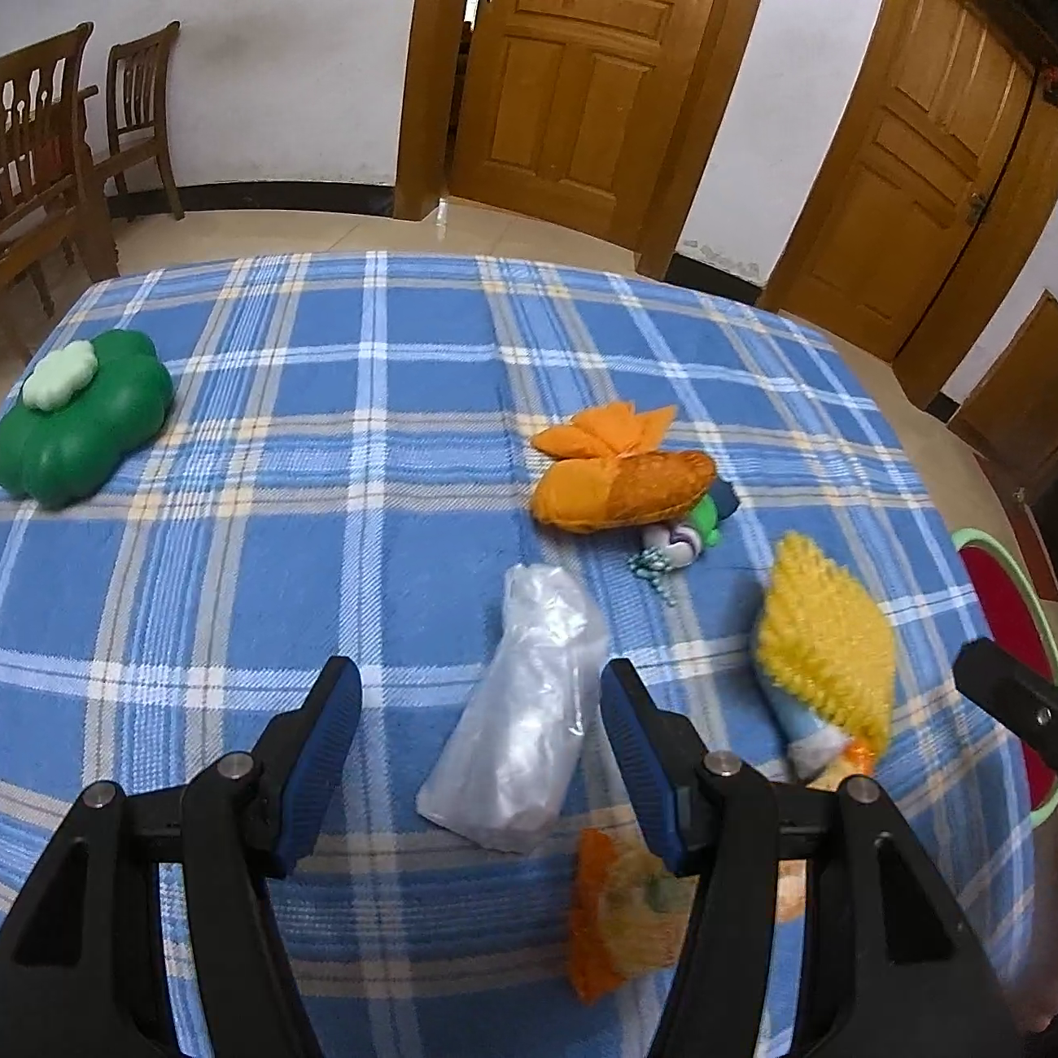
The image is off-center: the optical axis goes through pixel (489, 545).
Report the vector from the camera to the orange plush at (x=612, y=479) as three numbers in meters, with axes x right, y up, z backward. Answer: (0.038, 0.018, -0.147)
